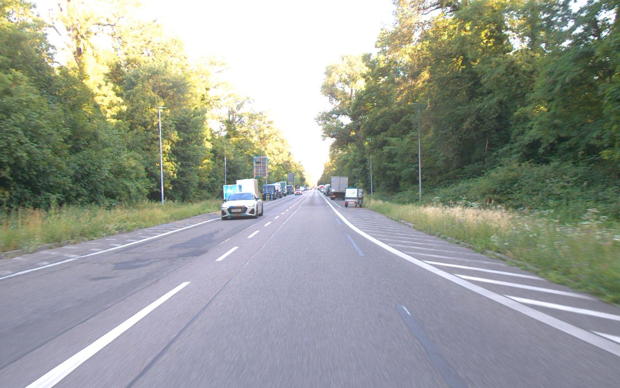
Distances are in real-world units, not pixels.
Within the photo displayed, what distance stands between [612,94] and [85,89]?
105 feet

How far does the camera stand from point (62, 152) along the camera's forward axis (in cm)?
3062

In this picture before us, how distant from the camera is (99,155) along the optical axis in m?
34.8

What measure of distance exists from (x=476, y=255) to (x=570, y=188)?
11017 mm

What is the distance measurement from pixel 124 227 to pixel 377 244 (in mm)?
13823

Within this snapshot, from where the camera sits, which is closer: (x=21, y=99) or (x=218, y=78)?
(x=21, y=99)

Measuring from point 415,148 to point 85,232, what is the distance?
37.7 metres

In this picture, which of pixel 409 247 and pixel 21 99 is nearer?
pixel 409 247

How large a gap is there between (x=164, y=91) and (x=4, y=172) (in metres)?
39.4

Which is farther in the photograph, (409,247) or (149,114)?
(149,114)

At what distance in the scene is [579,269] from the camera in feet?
30.4

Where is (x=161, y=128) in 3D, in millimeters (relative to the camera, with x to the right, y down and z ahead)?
(-13978, -5873, 54668)

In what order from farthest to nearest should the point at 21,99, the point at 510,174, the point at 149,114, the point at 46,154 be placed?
the point at 149,114, the point at 510,174, the point at 46,154, the point at 21,99

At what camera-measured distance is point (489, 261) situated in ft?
40.7

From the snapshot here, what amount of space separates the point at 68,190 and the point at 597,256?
29124 mm

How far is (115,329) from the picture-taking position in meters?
6.49

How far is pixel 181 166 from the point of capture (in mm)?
59436

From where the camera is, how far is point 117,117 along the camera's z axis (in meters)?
54.0

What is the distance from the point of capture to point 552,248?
35.3 ft

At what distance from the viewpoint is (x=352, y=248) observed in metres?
15.0

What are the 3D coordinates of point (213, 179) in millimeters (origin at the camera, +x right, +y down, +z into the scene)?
(-11483, -1673, 68708)

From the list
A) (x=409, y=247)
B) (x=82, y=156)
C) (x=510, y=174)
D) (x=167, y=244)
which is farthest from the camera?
(x=82, y=156)

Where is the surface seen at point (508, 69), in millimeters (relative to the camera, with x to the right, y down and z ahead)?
(12796, -7594, 36657)
